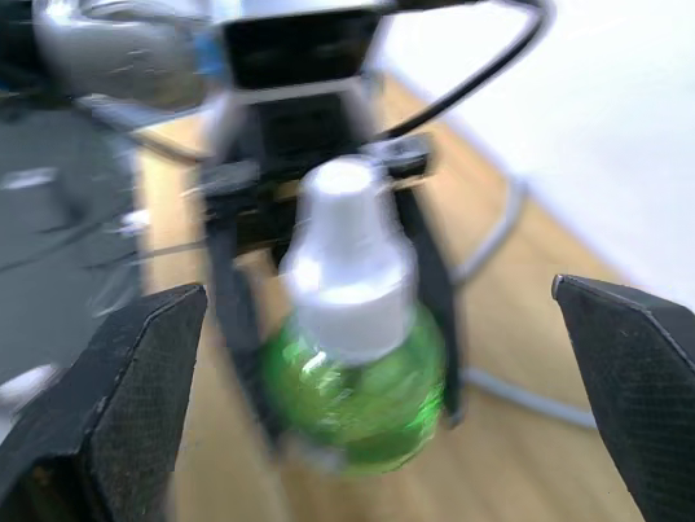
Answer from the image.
Of the spot at pixel [137, 444] and the spot at pixel [253, 3], the camera is farther from the spot at pixel [253, 3].
The range from the camera to the spot at pixel [159, 223] is forty centimetres.
Going straight from the spot at pixel [224, 13] to the spot at pixel [137, 444] covers ten centimetres.
The distance between the lens and the spot at pixel [118, 350] is seven centimetres.
Judging by eye, the spot at pixel [378, 312] is eleven centimetres from the camera.
